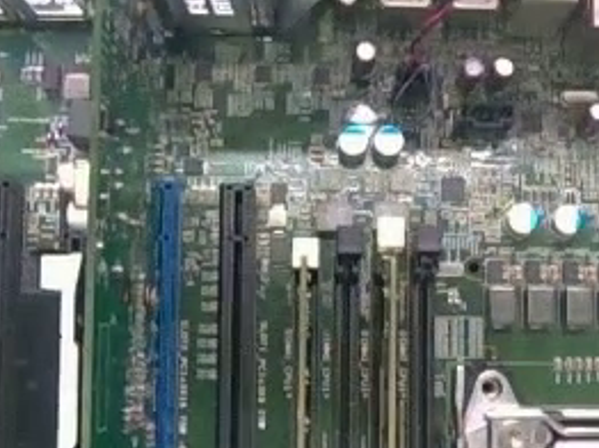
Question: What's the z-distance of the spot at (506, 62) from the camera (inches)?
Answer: 9.4 inches.

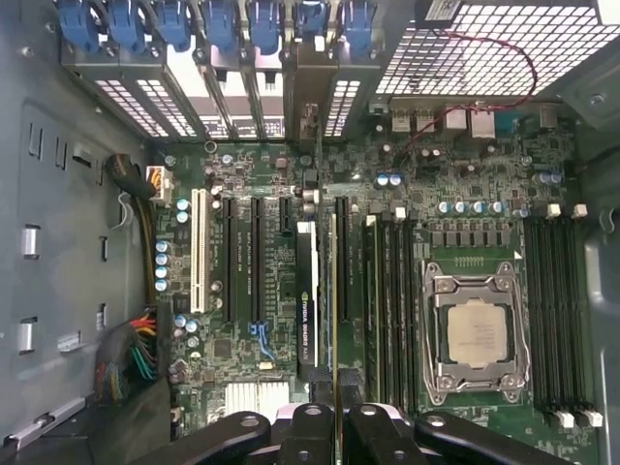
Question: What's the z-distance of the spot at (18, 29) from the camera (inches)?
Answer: 5.9 inches.

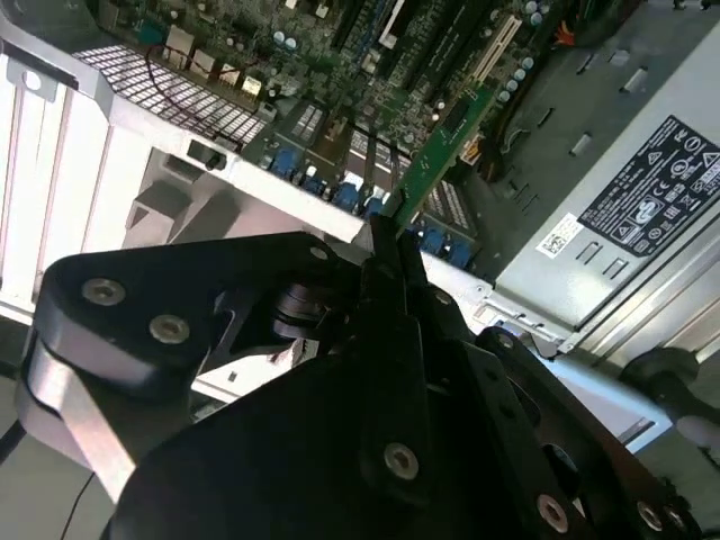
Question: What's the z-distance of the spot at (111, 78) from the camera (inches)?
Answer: 10.1 inches.

